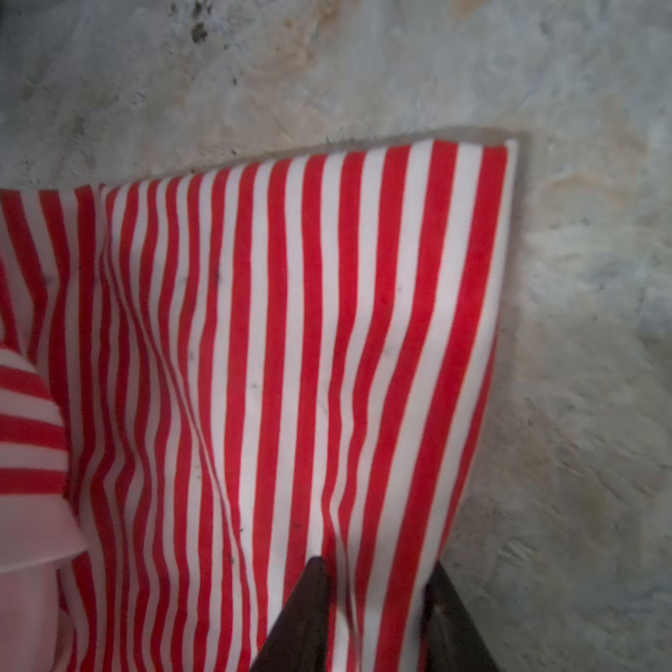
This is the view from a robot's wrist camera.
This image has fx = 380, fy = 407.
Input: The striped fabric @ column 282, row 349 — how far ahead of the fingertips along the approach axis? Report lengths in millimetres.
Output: Approximately 31 millimetres.
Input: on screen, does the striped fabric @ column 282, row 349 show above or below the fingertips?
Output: Above.
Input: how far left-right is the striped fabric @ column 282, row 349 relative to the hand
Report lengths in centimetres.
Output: Left by 2.1 centimetres.
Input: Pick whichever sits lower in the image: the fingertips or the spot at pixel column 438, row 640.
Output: The spot at pixel column 438, row 640.
